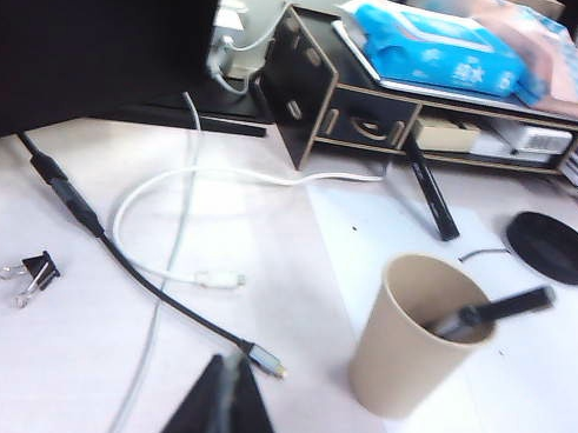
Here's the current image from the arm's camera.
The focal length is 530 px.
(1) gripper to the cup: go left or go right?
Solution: right
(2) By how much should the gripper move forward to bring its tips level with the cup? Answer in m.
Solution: 0.156 metres
